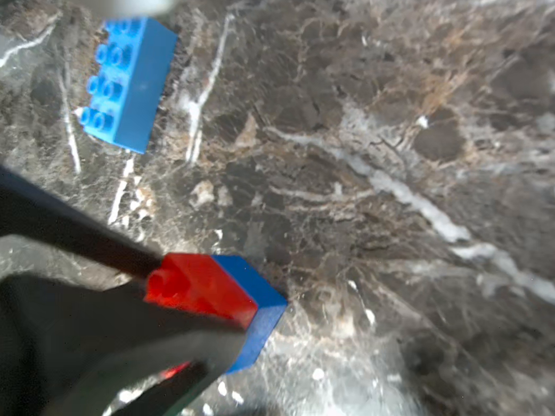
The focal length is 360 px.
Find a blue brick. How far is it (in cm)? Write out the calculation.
Position in the image: (125, 88)
Opposite edges: (99, 73), (162, 90)
Size in pixels = √((162 − 99)² + (90 − 73)²) = 65 px
Real size ≈ 3.5 cm
Depth = focal length × real size ÷ size in pixels = 360 × 3.5 ÷ 65 = 19.4 cm
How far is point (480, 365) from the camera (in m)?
0.11
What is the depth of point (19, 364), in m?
0.05
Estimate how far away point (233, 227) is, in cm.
16.4
